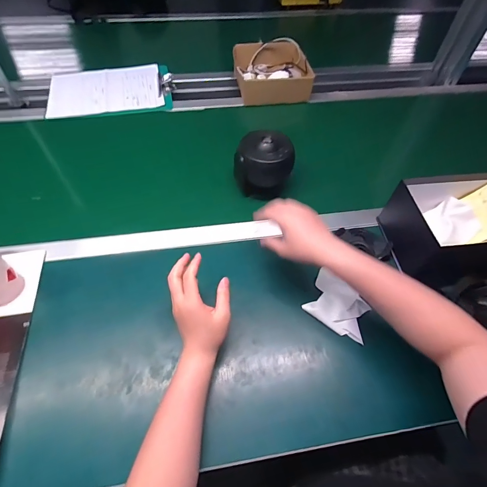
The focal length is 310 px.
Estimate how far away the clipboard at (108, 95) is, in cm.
88.2
